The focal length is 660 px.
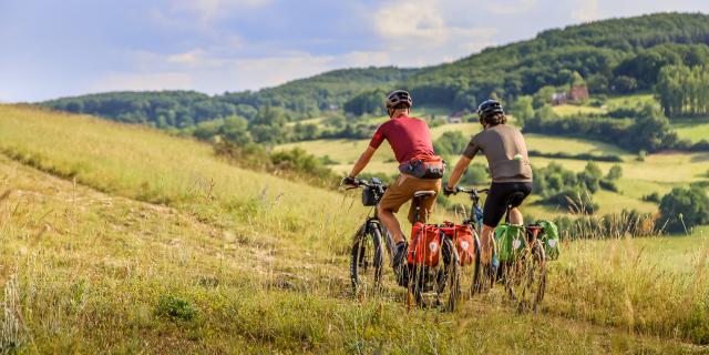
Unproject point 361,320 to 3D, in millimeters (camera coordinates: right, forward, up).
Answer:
(72, 6574, -1417)

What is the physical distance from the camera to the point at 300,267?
1028 centimetres

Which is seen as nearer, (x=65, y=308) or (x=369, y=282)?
(x=65, y=308)

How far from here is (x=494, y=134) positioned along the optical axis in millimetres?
7602

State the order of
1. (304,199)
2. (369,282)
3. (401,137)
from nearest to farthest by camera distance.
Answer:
(401,137) < (369,282) < (304,199)

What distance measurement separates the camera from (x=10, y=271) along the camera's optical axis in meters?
7.98

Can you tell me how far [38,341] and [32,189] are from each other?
1056 cm

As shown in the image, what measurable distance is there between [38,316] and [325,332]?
264 centimetres

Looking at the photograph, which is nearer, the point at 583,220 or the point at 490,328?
the point at 490,328

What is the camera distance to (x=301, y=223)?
13.9 meters

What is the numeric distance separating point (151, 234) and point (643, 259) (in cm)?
821

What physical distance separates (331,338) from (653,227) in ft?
16.9

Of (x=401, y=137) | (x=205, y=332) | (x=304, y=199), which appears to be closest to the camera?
(x=205, y=332)

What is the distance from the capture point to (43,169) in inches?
775

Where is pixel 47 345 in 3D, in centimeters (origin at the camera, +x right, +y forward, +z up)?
(-259, 557, -142)

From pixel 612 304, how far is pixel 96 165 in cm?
1542

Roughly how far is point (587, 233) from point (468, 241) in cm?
309

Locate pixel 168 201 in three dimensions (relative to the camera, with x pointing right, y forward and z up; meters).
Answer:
(-4.37, 15.56, -0.56)

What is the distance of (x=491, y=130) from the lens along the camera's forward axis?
7.66 m

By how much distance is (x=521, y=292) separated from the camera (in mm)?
7961

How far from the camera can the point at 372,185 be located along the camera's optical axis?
843cm

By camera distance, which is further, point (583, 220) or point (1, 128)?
point (1, 128)

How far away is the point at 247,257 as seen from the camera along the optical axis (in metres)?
10.8
